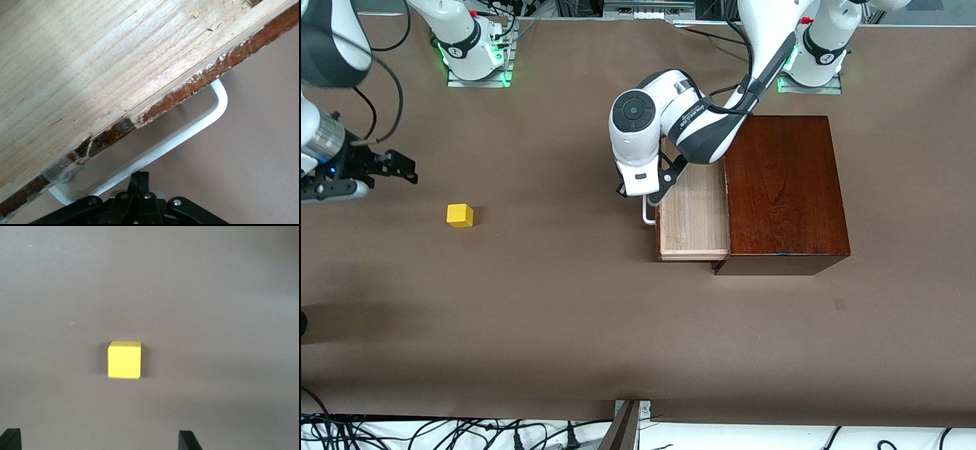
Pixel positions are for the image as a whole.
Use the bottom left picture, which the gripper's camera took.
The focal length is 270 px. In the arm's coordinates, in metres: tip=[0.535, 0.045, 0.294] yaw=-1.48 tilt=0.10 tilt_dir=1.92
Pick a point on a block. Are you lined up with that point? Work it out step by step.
Block: at (125, 360)
Going straight down, the gripper lands at: (127, 354)
Gap right in the image ≈ -0.005 m
Gap up in the image ≈ -0.010 m
Image right, in the arm's axes = (cos(yaw), sin(yaw)) = (cos(-1.48), sin(-1.48)) = (0.091, -0.996)
Image up, in the arm's axes = (-sin(yaw), cos(yaw)) = (0.996, 0.091)
Move = gap right * image right + gap up * image up = -0.005 * (0.091, -0.996) + (-0.010) * (0.996, 0.091) = (-0.010, 0.004) m
Goal = tip + move = (0.535, 0.045) + (-0.010, 0.004) = (0.525, 0.049) m
Distance to move = sqrt((-0.010)^2 + 0.004^2) = 0.011 m
Lined up (within 0.02 m)? 0.011 < 0.02, so yes
